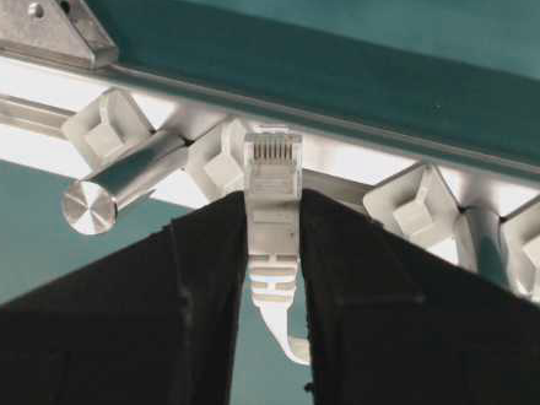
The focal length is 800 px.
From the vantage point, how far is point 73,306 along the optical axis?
3.47 inches

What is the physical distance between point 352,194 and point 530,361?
5.35 inches

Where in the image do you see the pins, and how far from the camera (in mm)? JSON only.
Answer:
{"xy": [420, 204], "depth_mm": 199}

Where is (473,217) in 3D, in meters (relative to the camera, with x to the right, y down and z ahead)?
(0.050, 0.004, 0.198)

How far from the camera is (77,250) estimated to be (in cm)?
26.0

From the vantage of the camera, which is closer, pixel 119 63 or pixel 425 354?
pixel 425 354

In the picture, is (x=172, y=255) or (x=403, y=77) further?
(x=403, y=77)

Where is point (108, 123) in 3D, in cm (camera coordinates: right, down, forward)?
(-4.2, -2.1, 20.7)

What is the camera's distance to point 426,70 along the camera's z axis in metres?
0.225

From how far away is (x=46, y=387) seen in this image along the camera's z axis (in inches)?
2.86

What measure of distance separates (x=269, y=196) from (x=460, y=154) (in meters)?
0.079

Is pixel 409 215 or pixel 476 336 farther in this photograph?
pixel 409 215

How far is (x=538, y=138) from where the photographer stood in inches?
8.80

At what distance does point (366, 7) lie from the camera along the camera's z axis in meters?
0.224

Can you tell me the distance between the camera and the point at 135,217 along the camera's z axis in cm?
25.1

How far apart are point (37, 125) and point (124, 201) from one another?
0.068 meters

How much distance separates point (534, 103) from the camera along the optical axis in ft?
0.726

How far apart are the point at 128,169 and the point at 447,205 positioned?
80mm
